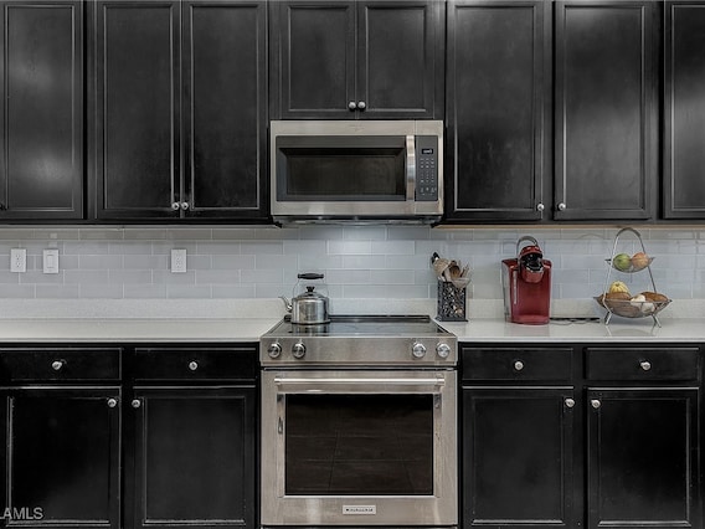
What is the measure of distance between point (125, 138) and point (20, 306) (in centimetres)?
111

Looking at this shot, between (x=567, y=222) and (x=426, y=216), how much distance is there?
0.64m

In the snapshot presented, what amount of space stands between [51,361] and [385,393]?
1.33 m

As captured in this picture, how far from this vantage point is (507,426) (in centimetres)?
210

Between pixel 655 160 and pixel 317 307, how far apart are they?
5.46 feet

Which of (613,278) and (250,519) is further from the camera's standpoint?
(613,278)

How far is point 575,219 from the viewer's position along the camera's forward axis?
7.79ft

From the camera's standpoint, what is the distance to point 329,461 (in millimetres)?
2098

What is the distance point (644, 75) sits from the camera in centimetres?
236

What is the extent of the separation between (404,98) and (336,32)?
42 centimetres

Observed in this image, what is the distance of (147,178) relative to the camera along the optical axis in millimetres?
2389

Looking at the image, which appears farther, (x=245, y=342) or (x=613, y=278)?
(x=613, y=278)

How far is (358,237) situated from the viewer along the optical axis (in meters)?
2.75

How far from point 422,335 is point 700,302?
162 centimetres

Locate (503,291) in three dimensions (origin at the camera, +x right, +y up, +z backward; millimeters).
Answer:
(775, -137, -2713)

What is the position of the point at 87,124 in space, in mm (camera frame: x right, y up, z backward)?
(-1193, 629, -2387)

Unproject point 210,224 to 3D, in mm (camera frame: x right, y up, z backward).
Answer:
(-648, 184, -2413)

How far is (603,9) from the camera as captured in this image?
2.37 m

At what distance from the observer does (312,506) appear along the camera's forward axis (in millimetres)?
2095

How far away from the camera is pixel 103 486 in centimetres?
211
